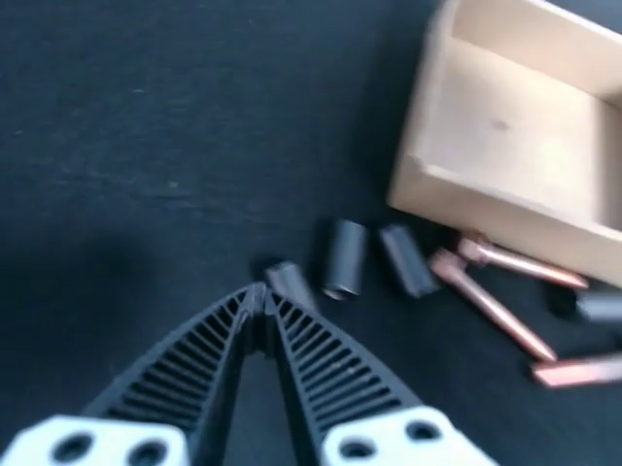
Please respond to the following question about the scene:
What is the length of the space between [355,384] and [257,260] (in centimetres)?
11.3

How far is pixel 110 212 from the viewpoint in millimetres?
196

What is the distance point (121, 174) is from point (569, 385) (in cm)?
22.6

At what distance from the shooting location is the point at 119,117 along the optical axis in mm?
212

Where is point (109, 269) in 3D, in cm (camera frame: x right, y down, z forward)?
(-8.0, 1.8, 18.6)

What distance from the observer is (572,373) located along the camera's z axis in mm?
199

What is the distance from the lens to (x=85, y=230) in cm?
19.1

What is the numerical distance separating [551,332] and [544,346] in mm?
13

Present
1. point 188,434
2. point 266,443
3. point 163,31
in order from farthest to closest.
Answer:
point 163,31, point 266,443, point 188,434

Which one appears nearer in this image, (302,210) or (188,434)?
(188,434)

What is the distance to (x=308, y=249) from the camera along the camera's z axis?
202mm

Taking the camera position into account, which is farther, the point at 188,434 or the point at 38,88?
the point at 38,88

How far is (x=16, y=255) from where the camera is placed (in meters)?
0.182

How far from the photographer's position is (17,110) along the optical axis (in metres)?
0.202

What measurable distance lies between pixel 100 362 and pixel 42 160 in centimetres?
9.5

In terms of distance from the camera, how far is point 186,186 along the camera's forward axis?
0.205 m

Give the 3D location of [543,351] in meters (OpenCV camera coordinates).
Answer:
(0.111, 0.057, 0.201)

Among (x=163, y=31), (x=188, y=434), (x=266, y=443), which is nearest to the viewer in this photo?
(x=188, y=434)

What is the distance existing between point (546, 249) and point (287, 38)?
17.4 centimetres

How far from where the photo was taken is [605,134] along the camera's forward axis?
256 millimetres

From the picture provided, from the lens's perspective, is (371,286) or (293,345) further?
(371,286)

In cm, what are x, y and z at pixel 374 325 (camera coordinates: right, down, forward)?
(3.3, 4.4, 19.5)
